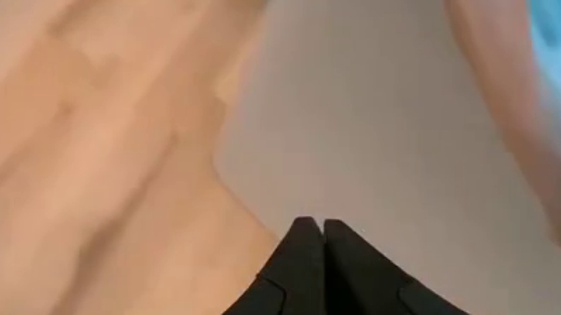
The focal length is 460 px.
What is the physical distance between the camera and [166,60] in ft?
1.248

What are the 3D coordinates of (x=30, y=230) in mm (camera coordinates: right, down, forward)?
(-172, 51, 315)

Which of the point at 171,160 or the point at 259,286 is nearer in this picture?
the point at 259,286

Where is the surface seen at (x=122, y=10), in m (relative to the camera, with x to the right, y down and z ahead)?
(-0.131, -0.122, 0.381)

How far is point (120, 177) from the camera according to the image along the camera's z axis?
34.3cm

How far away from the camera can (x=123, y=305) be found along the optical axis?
320 millimetres

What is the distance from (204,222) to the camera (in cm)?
35.4

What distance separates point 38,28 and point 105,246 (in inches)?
6.98

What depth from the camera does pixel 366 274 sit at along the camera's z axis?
76 mm

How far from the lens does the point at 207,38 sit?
397mm

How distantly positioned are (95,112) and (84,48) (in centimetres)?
5.4

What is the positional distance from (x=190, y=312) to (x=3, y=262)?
0.426ft

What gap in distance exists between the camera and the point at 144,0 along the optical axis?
1.280 feet

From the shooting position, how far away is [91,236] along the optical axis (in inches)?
12.82

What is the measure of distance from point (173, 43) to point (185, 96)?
0.162ft

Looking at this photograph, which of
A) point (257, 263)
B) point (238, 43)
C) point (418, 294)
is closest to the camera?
point (418, 294)

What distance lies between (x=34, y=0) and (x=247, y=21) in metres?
0.172

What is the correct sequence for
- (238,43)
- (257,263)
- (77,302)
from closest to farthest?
(77,302)
(257,263)
(238,43)

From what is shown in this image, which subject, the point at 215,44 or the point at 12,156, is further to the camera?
the point at 215,44

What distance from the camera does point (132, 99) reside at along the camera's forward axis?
0.363 metres

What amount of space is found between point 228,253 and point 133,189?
0.086 m

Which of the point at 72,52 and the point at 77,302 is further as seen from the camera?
the point at 72,52

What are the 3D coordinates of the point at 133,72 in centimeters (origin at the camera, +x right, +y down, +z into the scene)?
(-11.8, -6.8, 36.9)
